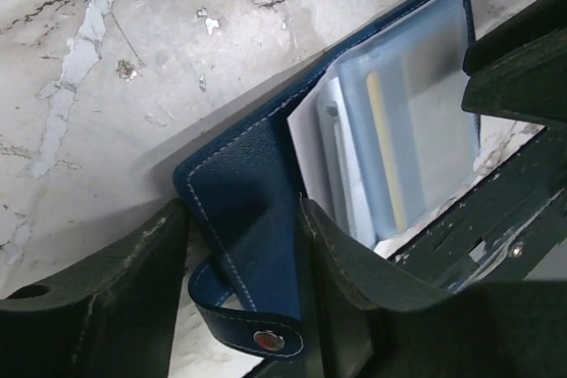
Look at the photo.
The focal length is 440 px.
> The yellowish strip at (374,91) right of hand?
yep
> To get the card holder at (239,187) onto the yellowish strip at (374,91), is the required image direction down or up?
up
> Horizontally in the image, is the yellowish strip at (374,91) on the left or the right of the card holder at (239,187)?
right
